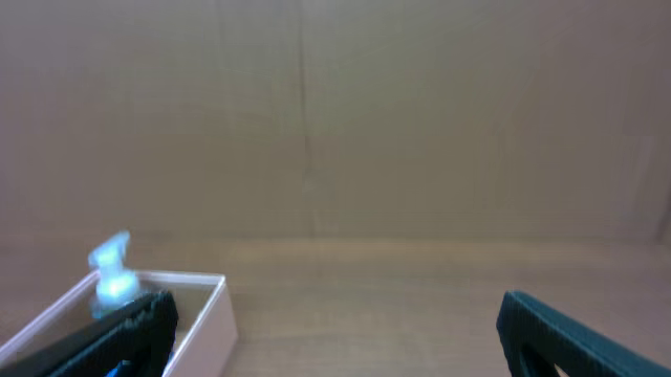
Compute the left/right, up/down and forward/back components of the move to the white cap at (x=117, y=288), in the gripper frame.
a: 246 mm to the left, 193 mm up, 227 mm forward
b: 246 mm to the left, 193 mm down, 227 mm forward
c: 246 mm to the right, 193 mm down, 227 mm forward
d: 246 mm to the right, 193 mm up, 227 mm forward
b
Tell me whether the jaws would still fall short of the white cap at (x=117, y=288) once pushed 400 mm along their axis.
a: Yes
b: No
b
